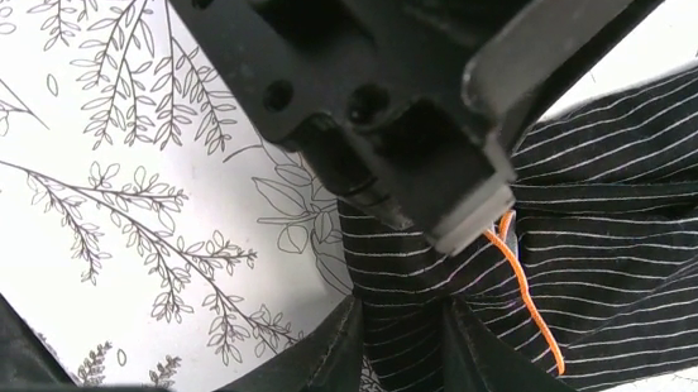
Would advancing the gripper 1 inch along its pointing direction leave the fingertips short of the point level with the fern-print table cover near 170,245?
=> Nope
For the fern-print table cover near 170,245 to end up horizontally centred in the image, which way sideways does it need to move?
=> right
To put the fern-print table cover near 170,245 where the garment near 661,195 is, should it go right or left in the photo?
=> right
